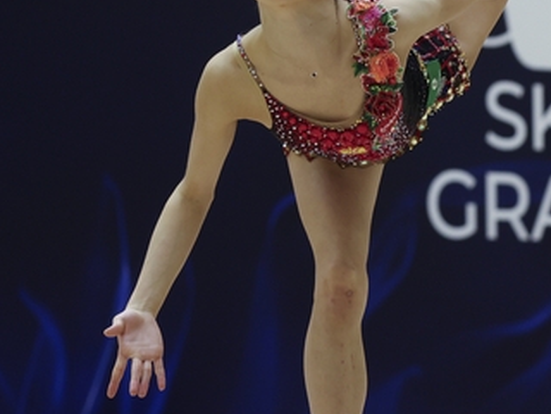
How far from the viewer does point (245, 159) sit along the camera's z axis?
513 inches

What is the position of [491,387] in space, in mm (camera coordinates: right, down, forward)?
(840, 700, 13147)

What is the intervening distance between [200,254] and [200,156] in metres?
5.72

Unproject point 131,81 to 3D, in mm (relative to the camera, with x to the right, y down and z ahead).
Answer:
(-548, -477, 12945)

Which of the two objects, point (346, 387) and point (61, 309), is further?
point (61, 309)

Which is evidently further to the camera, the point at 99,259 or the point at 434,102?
the point at 99,259

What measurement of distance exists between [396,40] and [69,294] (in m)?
5.92

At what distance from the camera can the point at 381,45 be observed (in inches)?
272

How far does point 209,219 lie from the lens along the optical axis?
13.0 m

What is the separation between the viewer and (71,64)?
42.4ft

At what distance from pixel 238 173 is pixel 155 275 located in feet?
20.2

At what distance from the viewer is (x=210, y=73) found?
7095 millimetres

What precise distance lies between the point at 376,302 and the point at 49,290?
4.24 ft

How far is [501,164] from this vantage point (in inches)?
524

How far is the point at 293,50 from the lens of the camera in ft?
22.6

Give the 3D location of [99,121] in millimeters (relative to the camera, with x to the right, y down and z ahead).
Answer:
(-671, -324, 12906)

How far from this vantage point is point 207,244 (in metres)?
12.9

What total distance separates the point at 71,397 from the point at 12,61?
4.26 ft

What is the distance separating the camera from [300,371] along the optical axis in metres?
12.9

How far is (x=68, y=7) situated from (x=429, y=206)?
5.28 ft
